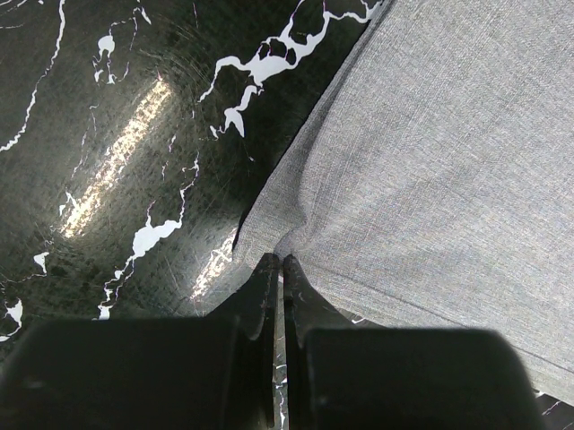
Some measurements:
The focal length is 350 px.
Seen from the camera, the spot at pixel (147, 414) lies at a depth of 29 millimetres.
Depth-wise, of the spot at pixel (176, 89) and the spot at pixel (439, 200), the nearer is the spot at pixel (176, 89).
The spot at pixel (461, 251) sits 200 millimetres from the camera.
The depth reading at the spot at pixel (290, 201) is 174 millimetres.
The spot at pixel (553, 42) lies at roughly 162 millimetres from the camera.
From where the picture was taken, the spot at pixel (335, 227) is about 181 millimetres away.
